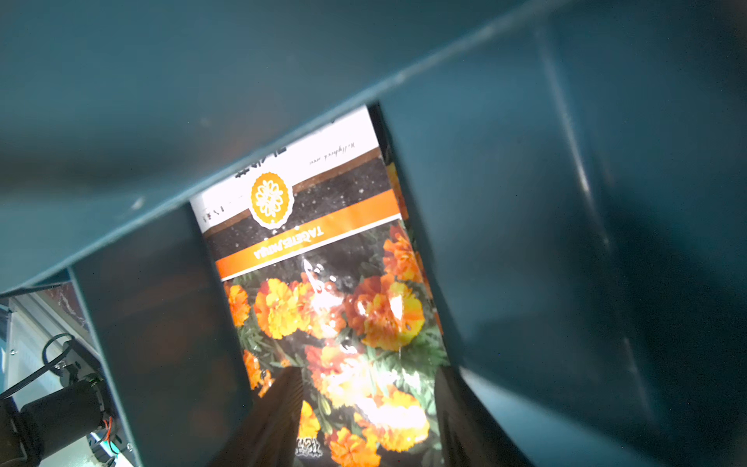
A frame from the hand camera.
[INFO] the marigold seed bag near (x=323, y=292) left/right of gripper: left
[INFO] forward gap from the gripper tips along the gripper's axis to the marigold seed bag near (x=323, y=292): 3.4 centimetres
